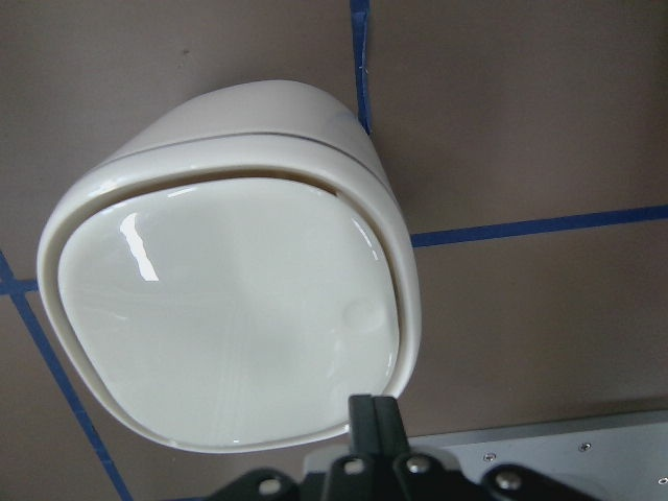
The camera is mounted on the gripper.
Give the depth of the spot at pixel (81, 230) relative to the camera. 146 millimetres.
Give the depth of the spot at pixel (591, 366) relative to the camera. 374 millimetres.
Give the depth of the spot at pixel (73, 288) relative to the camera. 156 millimetres.
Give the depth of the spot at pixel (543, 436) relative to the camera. 400 millimetres.
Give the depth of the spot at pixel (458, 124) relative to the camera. 275 millimetres.
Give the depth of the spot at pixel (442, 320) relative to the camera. 346 millimetres.
